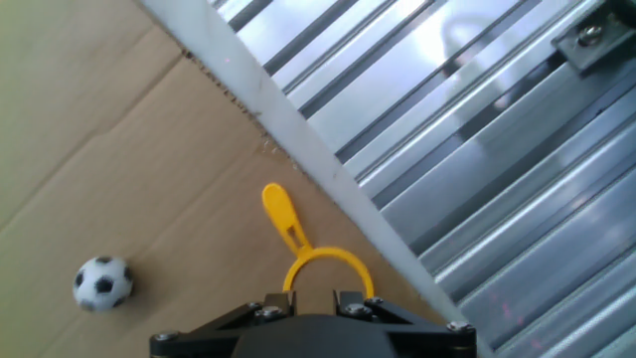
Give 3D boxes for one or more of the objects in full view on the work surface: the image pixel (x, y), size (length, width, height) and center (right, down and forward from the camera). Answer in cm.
1. small soccer ball: [102, 283]; [3.2, 3.2, 3.5]; [-13.5, 6.6, 29.9] cm

